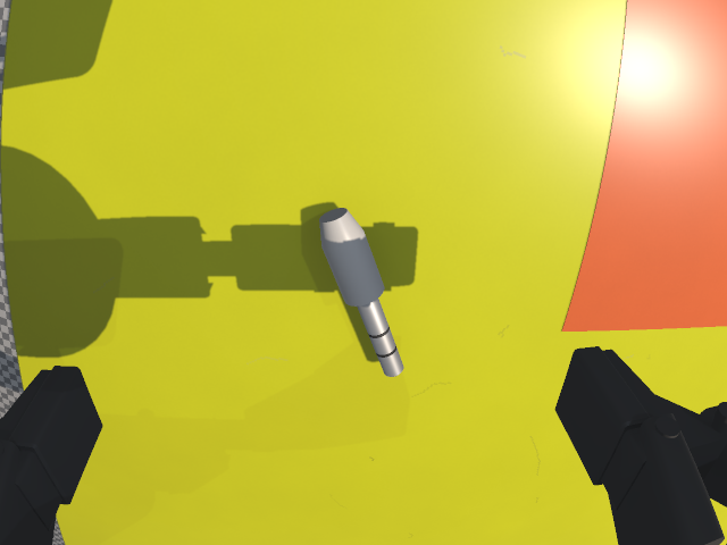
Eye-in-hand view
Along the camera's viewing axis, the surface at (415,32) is 10.5 centimetres out.
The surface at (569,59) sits 10.8 centimetres from the camera.
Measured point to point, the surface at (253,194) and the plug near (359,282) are 3.6 centimetres apart.
